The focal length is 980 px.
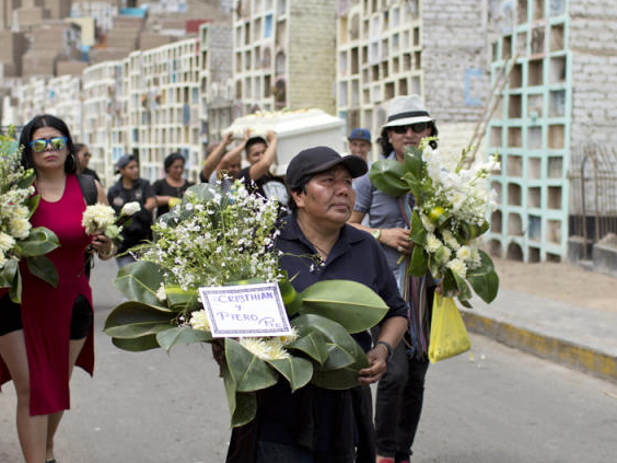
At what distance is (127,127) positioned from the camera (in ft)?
119

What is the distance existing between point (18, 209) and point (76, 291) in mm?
559

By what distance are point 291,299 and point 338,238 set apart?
0.44 m

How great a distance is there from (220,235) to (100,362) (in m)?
5.36

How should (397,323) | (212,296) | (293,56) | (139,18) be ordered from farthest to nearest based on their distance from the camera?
(139,18)
(293,56)
(397,323)
(212,296)

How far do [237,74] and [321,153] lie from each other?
2430 cm

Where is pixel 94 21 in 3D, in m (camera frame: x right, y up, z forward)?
(-14.42, 14.20, 66.93)

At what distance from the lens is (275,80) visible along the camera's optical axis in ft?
80.9

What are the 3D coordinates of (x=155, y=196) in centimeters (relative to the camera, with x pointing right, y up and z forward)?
(-161, 37, 1045)

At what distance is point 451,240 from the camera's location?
448cm

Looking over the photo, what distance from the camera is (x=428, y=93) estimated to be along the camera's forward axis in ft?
55.3

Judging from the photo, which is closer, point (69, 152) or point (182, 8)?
point (69, 152)

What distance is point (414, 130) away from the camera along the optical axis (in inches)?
201

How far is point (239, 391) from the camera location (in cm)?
288

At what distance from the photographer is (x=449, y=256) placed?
14.7 ft

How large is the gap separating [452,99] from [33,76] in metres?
45.1

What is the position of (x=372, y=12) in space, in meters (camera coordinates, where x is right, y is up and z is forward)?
(1.25, 4.29, 19.13)

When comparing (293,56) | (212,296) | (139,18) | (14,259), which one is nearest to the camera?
(212,296)

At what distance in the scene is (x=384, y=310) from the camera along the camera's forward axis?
3051mm

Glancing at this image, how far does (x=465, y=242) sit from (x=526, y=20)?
11007 mm

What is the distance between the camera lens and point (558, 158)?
45.6 feet

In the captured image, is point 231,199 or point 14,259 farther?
point 14,259
